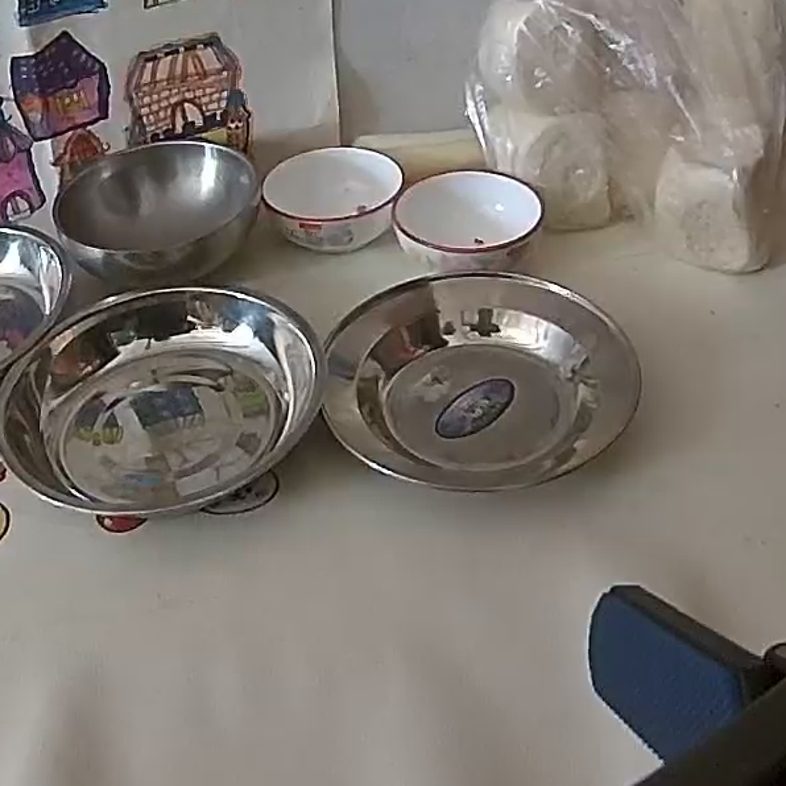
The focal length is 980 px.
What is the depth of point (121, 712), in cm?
37.9
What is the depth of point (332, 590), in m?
0.415
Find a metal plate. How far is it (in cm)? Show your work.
Pixel: (451, 377)
Opposite edges: (325, 381), (640, 381)
Size in pixels = 640 - 325 = 315 px
Real size ≈ 15.9 cm
Depth = focal length · real size / size in pixels = 980 · 15.9 / 315 = 49.5 cm
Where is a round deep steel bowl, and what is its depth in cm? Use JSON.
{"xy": [158, 211], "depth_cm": 61.0}
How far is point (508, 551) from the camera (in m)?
0.418
